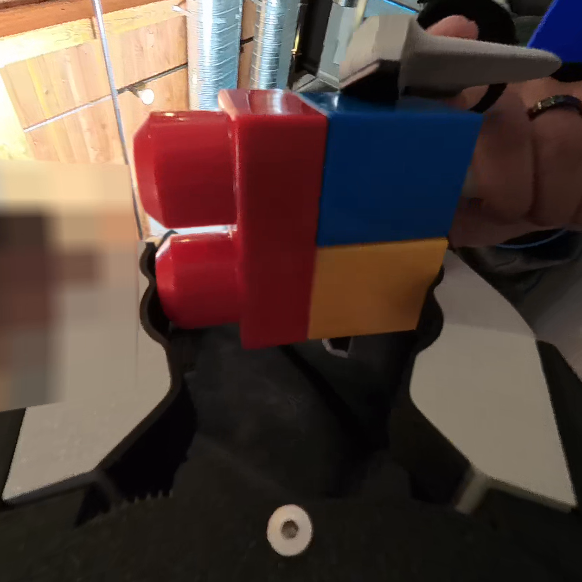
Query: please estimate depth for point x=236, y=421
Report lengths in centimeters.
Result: 45.0 cm.
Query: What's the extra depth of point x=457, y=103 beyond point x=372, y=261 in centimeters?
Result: 3.4 cm.
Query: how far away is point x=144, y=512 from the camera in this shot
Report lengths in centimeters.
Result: 5.3 cm.
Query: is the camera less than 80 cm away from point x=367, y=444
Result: Yep.
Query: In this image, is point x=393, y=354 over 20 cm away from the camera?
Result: Yep.
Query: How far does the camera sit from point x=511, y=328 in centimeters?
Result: 8.9 cm.
